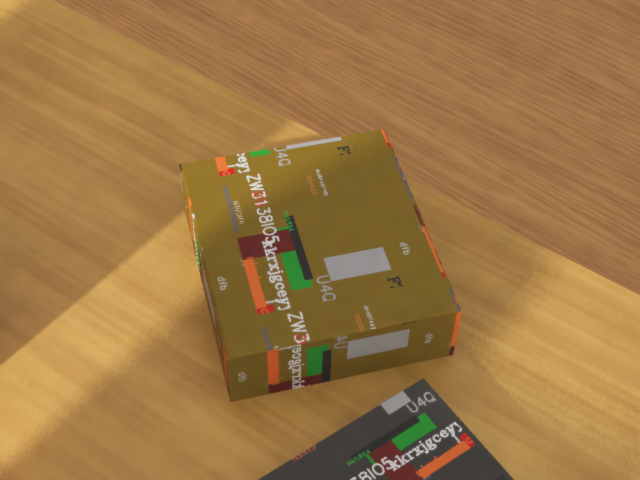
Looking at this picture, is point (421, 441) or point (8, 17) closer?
point (421, 441)

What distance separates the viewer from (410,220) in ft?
1.23

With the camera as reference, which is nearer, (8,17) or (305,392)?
(305,392)

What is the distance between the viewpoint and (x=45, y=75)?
0.46m

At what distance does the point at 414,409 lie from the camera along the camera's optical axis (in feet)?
1.11

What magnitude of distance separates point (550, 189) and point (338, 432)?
3.191 feet

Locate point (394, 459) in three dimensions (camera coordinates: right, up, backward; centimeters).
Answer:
(2.3, -6.8, -32.8)

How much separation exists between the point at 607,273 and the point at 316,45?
50.1 centimetres

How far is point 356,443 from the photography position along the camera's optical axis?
1.087 ft

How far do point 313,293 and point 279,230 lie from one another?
0.098ft

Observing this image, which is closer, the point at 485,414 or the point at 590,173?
the point at 485,414

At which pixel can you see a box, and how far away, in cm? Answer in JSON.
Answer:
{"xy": [316, 264], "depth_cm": 36.2}

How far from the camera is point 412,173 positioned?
127.4cm

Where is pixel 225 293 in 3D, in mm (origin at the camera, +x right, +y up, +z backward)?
(-31, -18, -354)

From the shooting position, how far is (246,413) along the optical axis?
0.36m

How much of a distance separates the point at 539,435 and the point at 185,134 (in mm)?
189

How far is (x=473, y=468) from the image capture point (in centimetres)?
32.6

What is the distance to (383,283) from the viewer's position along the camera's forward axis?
1.174 ft
